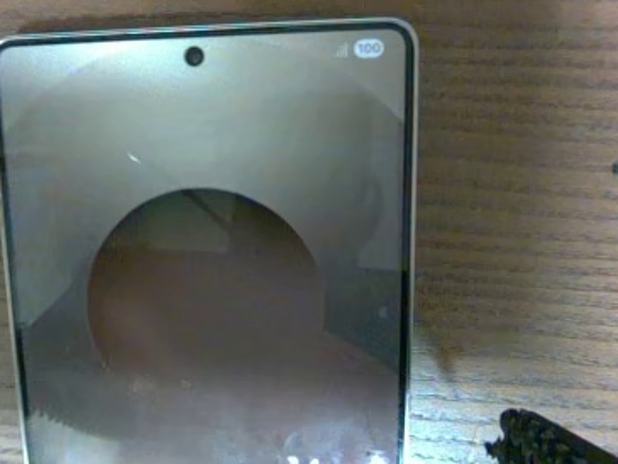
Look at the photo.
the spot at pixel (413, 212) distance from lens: 10.4 centimetres
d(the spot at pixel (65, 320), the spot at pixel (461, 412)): 8.3 centimetres
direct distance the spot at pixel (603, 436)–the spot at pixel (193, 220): 9.6 centimetres
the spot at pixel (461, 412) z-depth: 11.9 centimetres
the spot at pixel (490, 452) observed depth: 11.2 centimetres
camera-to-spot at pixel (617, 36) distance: 11.1 centimetres
